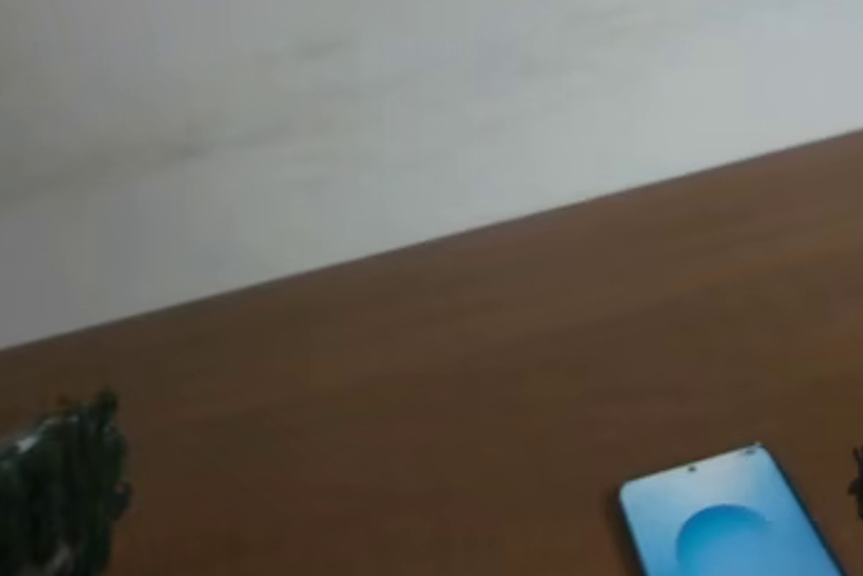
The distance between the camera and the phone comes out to 33.1 centimetres.
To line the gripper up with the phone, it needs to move 9.4 centimetres to the right.
